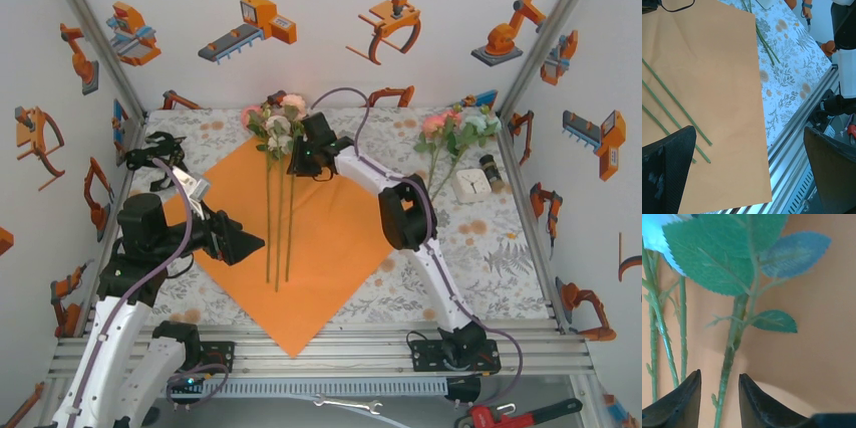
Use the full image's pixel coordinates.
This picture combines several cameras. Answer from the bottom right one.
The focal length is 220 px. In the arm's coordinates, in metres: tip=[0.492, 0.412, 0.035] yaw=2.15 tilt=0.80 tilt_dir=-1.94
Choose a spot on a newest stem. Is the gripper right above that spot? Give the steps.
Newest stem: at (727, 366)
Where the gripper would land: (727, 372)
Error right in the picture ~ -0.001 m
Error up in the picture ~ 0.004 m
Picture right, in the arm's axes = (cos(yaw), sin(yaw)) = (cos(2.15), sin(2.15)) = (-0.547, 0.837)
Picture up, in the arm's axes = (-sin(yaw), cos(yaw)) = (-0.837, -0.547)
Move = error right * picture right + error up * picture up = -0.001 * (-0.547, 0.837) + 0.004 * (-0.837, -0.547) = (-0.003, -0.003) m
New position = tip + move = (0.492, 0.412) + (-0.003, -0.003) = (0.489, 0.409) m
Length of the move = sqrt((-0.003)**2 + (-0.003)**2) = 0.004 m
Lined up (within 0.02 m)? 0.004 < 0.02, so yes
